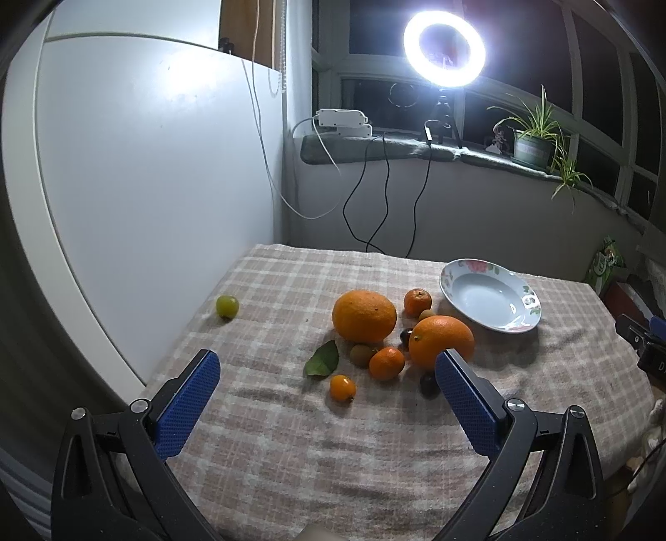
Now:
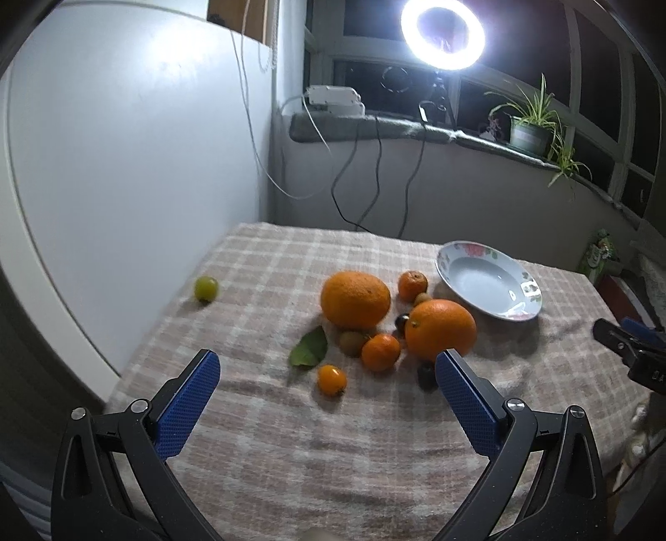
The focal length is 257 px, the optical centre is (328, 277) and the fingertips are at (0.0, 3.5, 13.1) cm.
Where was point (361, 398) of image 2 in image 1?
[368, 404]
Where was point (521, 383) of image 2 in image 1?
[519, 391]
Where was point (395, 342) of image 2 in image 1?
[399, 354]
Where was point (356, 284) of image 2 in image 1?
[364, 302]
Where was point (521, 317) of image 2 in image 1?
[520, 329]
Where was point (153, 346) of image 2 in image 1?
[177, 358]
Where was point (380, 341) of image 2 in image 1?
[386, 353]
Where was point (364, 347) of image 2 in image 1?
[371, 359]
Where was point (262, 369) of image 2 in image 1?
[280, 379]
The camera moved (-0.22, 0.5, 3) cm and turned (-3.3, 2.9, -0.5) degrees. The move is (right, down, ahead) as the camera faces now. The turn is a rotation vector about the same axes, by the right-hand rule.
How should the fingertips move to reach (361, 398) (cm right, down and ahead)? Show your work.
In image 1: (368, 404)
Lens distortion: too large to triangulate
Depth ≈ 20.9 cm
Right of the camera ≈ 2.9 cm
Down from the camera ≈ 10.8 cm
From the fingertips = (right, down, depth) - fingertips = (2.9, 10.8, 20.9) - (0.0, 3.5, 13.1) = (2.9, 7.3, 7.8) cm
Between the fingers? no
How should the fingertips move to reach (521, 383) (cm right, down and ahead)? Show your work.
In image 1: (519, 391)
Lens distortion: large, but it mostly cancels out here
With the camera's turn undone = (519, 391) rotated by (3.3, -2.9, 0.5) degrees = (495, 372)
Parallax in x = 495 - 521 = -26 px
Pixels from centre = 495 - 328 = 167 px
Depth = (focal length × move right - pixels from centre × move ahead) / parallax = (257 × (-0.22) - 167 × 3) / (-26) = (-56.54 - 501) / (-26) = -557.54 / (-26) = 21.4 cm
Right of the camera ≈ 22.3 cm
Down from the camera ≈ 12.2 cm
From the fingertips = (right, down, depth) - fingertips = (22.3, 12.2, 21.4) - (0.0, 3.5, 13.1) = (22.3, 8.7, 8.3) cm
Between the fingers? no
